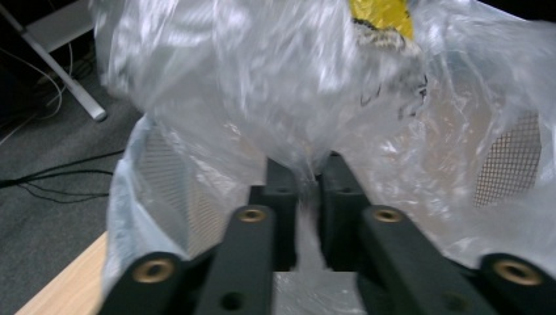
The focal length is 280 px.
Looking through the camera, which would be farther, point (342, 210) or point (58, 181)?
point (58, 181)

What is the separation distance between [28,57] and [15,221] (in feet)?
2.902

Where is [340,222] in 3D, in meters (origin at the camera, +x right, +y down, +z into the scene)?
(0.018, 0.018, 0.079)

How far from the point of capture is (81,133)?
145.9 cm

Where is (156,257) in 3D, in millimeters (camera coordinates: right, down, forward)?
(-26, 22, 61)

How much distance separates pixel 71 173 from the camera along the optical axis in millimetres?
1315

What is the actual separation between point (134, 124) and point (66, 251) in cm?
64.8

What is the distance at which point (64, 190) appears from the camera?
1265mm

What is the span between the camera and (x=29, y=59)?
151.5 centimetres

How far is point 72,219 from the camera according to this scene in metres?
1.177

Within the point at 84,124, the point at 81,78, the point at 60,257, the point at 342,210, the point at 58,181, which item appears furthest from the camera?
the point at 81,78

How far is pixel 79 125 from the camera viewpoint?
4.906 feet

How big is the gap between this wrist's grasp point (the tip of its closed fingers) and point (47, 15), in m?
1.914

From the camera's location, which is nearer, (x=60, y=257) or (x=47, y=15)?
(x=60, y=257)

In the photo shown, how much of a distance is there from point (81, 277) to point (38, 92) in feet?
5.963

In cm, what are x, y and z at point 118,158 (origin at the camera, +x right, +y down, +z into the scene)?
(-74.7, 0.6, 133.5)

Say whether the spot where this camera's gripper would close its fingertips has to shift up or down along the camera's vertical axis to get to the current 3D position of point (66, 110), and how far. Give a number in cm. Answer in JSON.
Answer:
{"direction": "up", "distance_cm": 26.5}

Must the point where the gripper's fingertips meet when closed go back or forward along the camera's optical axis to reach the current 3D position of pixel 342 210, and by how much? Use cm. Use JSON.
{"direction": "back", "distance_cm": 3.4}

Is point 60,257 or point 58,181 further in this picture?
point 58,181

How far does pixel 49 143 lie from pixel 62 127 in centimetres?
10.6

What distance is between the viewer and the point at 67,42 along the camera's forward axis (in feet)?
4.973

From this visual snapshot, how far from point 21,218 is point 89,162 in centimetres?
34.3

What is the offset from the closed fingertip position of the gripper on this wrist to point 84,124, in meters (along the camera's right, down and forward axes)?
(-1.033, -0.182, 1.387)

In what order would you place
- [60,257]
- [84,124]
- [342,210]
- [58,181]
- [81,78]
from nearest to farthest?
1. [342,210]
2. [60,257]
3. [58,181]
4. [84,124]
5. [81,78]

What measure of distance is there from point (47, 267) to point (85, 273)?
93.7 cm

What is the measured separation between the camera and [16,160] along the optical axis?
55.36 inches

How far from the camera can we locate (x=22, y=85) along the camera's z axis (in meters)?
1.324
